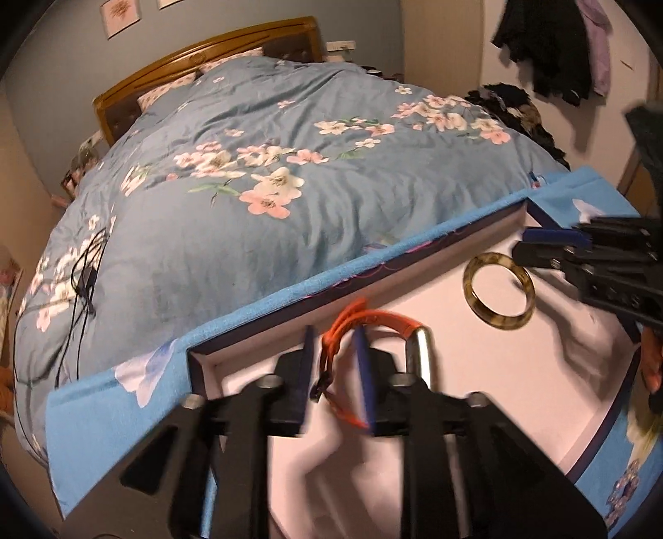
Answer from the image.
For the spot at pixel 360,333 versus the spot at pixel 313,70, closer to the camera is the spot at pixel 360,333.
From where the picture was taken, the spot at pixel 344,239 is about 13.7 inches away.
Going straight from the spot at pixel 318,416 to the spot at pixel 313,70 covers 54.6 inches.
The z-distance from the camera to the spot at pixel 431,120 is 22.7 inches.
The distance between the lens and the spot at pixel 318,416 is 5.0 inches.
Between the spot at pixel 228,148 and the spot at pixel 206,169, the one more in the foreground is the spot at pixel 206,169.
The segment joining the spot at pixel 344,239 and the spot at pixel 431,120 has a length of 19.4 inches.
